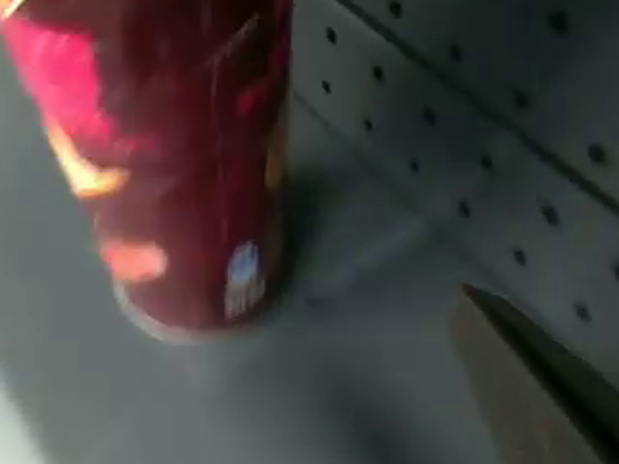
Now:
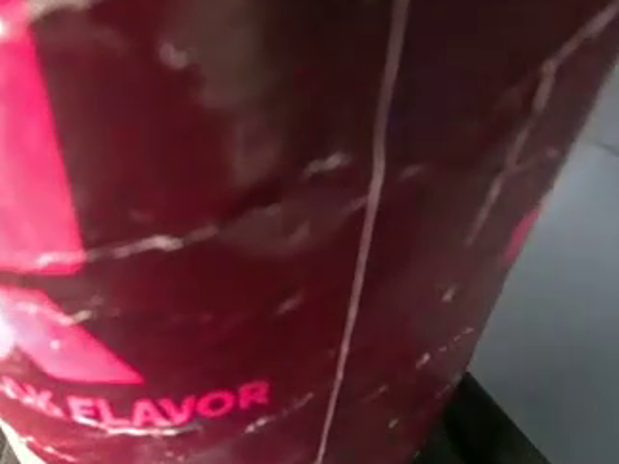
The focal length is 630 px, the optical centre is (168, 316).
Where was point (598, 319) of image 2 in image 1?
[352, 398]
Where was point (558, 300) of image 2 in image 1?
[321, 368]
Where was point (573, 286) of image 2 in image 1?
[342, 356]
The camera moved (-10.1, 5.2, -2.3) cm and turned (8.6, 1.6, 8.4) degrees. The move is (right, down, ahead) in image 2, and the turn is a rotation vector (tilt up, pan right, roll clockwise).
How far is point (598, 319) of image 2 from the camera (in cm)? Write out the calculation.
Same point in image 1: (352, 398)
Lens distortion: small
Corrected for the turn = (352, 398) rotated by (-8.6, -1.6, -8.4) degrees = (355, 468)
Shift in x = 355 - 598 = -243 px
Pixels from centre = 355 - 168 = 187 px
Depth = (focal length * move right - pixels from centre * move ahead) / shift = (630 * (-10.1) - 187 * (-2.3)) / (-243) = (-6363 - (-430.1)) / (-243) = -5932.9 / (-243) = 24.4 cm
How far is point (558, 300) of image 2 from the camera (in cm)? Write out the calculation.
Same point in image 1: (321, 368)
Lens distortion: small
Corrected for the turn = (321, 368) rotated by (-8.6, -1.6, -8.4) degrees = (319, 442)
Shift in x = 319 - 558 = -239 px
Pixels from centre = 319 - 168 = 151 px
Depth = (focal length * move right - pixels from centre * move ahead) / shift = (630 * (-10.1) - 151 * (-2.3)) / (-239) = (-6363 - (-347.3)) / (-239) = -6015.7 / (-239) = 25.2 cm
